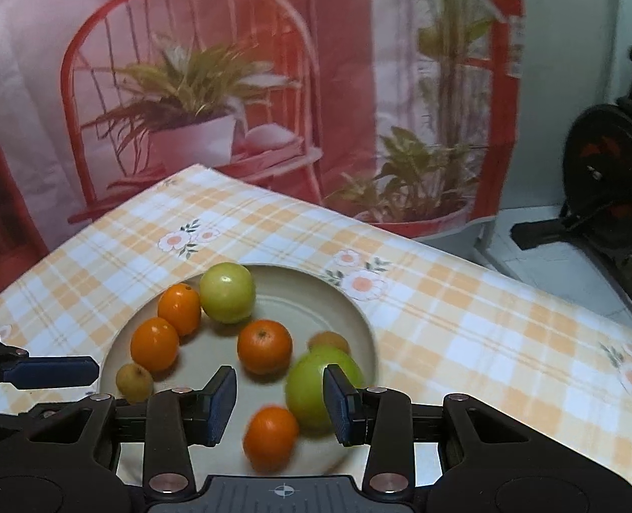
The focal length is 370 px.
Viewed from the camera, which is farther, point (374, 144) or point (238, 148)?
point (374, 144)

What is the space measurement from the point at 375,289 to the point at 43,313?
340 millimetres

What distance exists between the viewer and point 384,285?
1.084 ft

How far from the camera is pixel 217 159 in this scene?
60.3 centimetres

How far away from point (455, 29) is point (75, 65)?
0.669 m

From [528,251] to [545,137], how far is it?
1.419 ft

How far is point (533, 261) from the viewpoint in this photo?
109.3 centimetres

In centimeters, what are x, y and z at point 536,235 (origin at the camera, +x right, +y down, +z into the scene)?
(76.8, -8.4, 113.9)

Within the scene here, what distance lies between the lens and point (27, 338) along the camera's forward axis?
0.288 meters

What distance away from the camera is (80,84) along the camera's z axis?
44.2cm

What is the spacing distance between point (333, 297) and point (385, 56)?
20.35 inches

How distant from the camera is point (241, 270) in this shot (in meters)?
0.282

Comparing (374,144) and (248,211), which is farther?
(374,144)

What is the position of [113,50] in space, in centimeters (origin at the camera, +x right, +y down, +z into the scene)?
(-28.9, -31.5, 43.4)

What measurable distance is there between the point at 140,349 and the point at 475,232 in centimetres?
94.2

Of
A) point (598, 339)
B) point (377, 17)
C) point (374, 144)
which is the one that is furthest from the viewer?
point (374, 144)

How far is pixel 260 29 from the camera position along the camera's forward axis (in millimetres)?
502

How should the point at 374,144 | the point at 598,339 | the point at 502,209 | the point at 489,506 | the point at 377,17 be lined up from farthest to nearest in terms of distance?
the point at 502,209, the point at 374,144, the point at 377,17, the point at 598,339, the point at 489,506

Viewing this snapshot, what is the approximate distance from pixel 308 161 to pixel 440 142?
0.292 m

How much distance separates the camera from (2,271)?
0.528 m

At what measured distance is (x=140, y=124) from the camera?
20.49 inches

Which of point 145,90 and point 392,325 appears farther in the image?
point 145,90

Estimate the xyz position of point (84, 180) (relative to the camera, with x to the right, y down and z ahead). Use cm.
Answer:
(-38.4, -13.6, 53.2)
